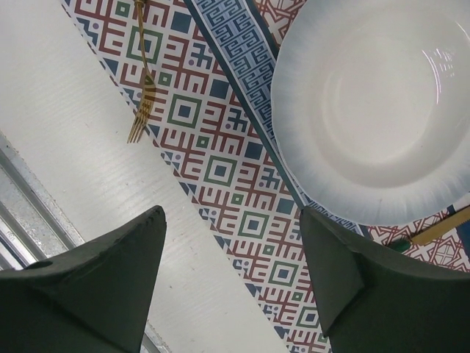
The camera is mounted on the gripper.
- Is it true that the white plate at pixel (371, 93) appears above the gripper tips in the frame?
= Yes
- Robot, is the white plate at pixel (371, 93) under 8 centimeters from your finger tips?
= No
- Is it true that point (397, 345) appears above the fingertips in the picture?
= No
